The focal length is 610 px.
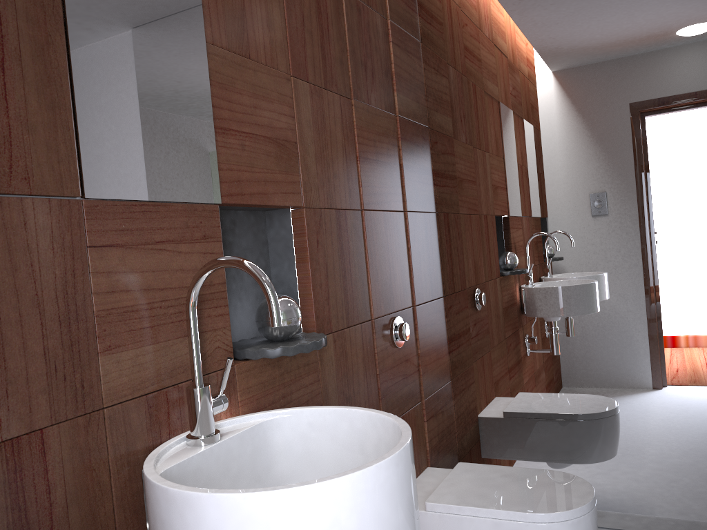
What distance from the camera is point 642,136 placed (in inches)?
77.5

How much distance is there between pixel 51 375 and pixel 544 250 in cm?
169

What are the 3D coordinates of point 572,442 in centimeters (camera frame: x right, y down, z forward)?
(76, 62, 213)

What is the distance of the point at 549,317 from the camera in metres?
2.14

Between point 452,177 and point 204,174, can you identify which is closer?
point 204,174

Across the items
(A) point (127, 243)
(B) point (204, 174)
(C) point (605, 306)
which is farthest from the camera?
(C) point (605, 306)

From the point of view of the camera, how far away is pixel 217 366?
45.6 inches

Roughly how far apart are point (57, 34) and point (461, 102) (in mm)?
1589

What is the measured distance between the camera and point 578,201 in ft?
6.79

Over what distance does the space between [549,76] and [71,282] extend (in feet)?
5.72

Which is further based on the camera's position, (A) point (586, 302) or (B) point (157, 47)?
(A) point (586, 302)

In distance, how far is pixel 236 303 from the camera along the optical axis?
141 centimetres

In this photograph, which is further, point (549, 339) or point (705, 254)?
point (549, 339)

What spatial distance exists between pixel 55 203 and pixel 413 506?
0.68 meters

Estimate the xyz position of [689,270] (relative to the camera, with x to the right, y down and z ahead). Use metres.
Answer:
(1.06, 0.02, 1.93)

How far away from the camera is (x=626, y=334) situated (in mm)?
2026

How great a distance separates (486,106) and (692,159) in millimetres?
687

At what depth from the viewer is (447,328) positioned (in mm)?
2309

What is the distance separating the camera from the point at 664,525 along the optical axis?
2.01 m

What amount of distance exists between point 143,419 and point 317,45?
3.45ft

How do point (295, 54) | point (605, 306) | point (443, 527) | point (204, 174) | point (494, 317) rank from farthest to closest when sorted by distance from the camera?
point (494, 317)
point (605, 306)
point (443, 527)
point (295, 54)
point (204, 174)

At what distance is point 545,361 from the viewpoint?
2150 millimetres

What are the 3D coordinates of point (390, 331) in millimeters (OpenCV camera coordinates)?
(112, 203, 1865)
